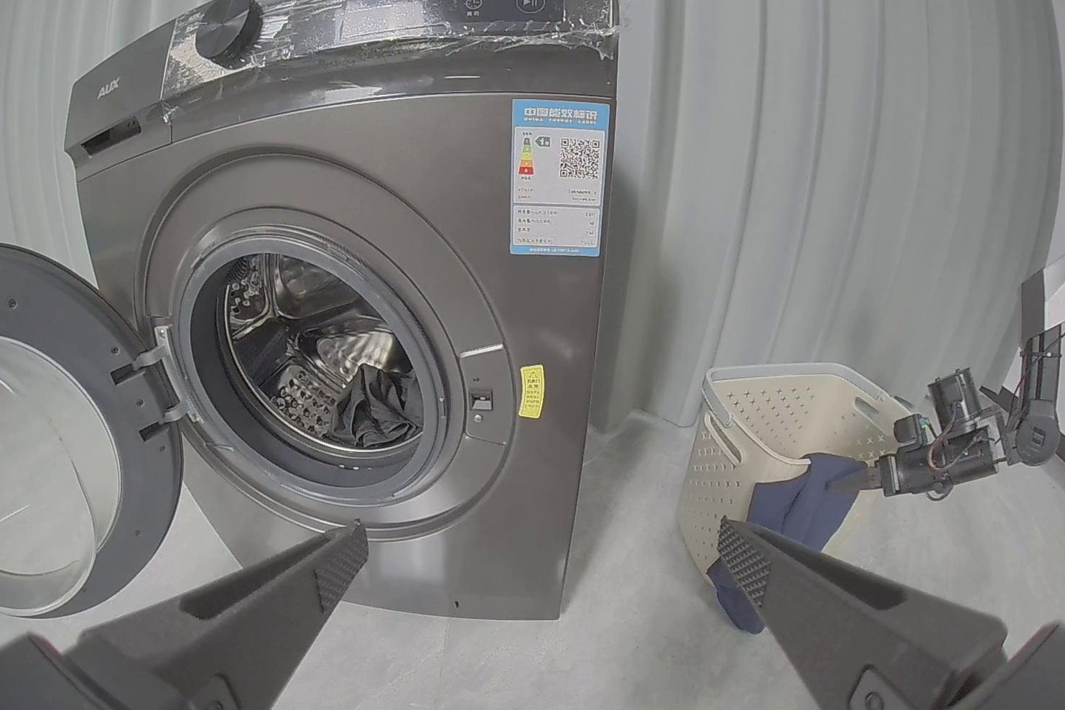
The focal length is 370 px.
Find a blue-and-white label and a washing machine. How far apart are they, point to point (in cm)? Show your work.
Blue-and-white label: pixel (561, 176), depth ≈ 24.6 cm
Washing machine: pixel (422, 150), depth ≈ 23.7 cm
Difference in the image plane ≈ 9.8 cm
Depth difference = 24.6 - 23.7 = 0.9 cm
Total distance = √(difference in the image plane² + depth difference²) = √(9.8² + 0.9²) = 9.8 cm
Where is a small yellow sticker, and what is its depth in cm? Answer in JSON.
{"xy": [532, 392], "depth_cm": 32.3}
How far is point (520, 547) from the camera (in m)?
0.42
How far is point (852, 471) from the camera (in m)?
0.41
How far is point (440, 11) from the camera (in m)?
0.19
